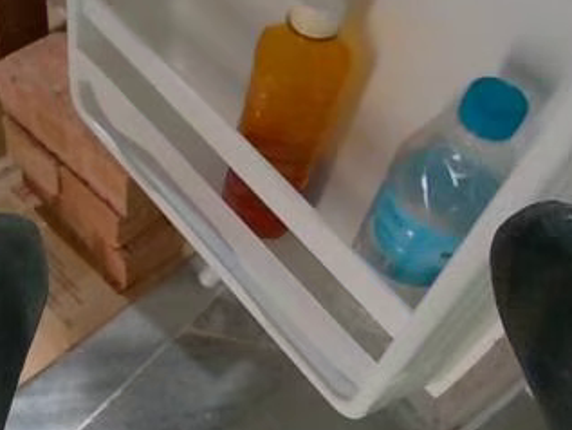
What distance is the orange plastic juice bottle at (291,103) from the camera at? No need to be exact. around 43 cm
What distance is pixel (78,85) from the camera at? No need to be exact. around 55 cm
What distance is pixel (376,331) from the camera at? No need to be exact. around 42 cm
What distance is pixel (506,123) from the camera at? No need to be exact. around 33 cm
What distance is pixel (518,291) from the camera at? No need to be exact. around 10 cm
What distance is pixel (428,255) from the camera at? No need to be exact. around 38 cm
